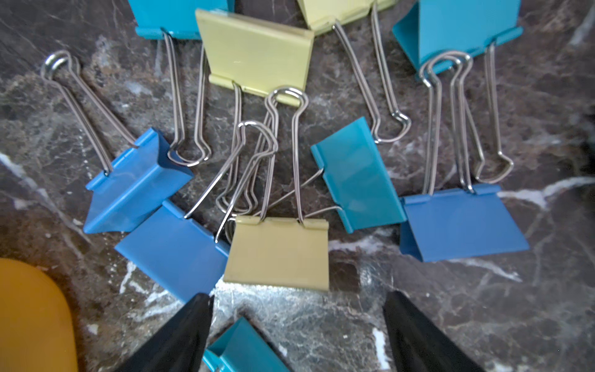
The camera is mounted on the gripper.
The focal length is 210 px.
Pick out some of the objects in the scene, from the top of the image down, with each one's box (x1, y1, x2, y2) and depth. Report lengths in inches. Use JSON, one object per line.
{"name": "blue binder clip", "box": [393, 0, 523, 74], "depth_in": 3.8}
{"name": "blue binder clip", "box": [129, 0, 235, 40], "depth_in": 4.3}
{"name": "teal binder clip", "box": [129, 0, 235, 167], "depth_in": 4.3}
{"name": "yellow binder clip", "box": [196, 9, 314, 106], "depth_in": 3.9}
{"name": "blue binder clip", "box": [400, 51, 529, 261], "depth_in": 4.2}
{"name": "blue binder clip", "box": [41, 51, 193, 233], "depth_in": 4.0}
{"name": "yellow binder clip", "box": [223, 88, 329, 290], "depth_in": 4.2}
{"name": "blue binder clip", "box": [311, 117, 407, 233], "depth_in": 4.2}
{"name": "blue binder clip", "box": [115, 121, 278, 302], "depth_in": 4.4}
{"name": "blue binder clip", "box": [202, 317, 289, 372], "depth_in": 4.5}

